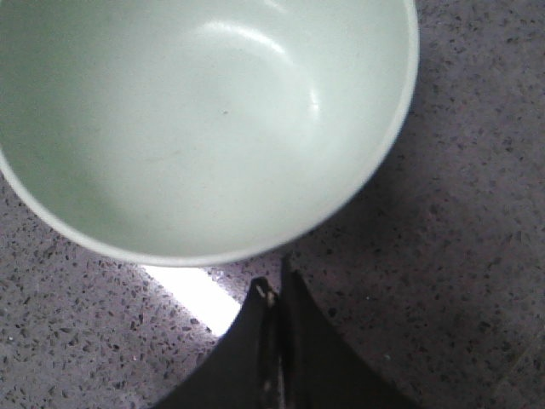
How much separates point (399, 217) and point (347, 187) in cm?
6.0

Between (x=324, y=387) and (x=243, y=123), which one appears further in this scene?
(x=243, y=123)

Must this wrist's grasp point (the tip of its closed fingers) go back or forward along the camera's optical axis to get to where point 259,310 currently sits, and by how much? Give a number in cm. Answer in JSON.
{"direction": "back", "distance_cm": 2.4}

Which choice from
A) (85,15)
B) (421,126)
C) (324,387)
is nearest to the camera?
(324,387)

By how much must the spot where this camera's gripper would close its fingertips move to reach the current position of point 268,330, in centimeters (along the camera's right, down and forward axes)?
(-0.3, -0.4, -3.0)

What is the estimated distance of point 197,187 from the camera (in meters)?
0.16

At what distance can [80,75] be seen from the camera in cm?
15.5

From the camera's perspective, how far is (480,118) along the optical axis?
17.3cm

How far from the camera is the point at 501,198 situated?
16.6 cm

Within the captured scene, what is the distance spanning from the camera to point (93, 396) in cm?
16.2

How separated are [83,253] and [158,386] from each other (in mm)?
61

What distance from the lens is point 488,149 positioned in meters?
0.17

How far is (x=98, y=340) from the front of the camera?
166 mm

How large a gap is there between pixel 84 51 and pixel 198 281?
9.7cm

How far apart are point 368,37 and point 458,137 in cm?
6.3

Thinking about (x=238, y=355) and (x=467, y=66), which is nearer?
(x=238, y=355)

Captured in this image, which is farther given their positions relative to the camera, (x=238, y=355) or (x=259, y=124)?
(x=259, y=124)

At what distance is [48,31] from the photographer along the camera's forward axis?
0.14 meters

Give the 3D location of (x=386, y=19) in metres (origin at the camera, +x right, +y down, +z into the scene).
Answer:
(0.035, -0.053, 0.128)

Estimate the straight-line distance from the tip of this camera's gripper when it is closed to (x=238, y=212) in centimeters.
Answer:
4.7

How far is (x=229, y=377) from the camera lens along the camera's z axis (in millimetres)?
69

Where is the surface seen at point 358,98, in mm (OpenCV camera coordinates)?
(31, -33, 144)

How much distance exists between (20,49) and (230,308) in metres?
0.12

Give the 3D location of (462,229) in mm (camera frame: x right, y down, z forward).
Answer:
(75, 14, 165)

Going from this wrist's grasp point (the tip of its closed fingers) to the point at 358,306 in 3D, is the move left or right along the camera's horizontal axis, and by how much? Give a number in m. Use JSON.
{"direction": "right", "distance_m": 0.031}

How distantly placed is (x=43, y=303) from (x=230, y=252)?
102mm

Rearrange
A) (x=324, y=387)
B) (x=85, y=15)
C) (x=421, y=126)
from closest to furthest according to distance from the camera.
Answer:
(x=324, y=387) < (x=85, y=15) < (x=421, y=126)
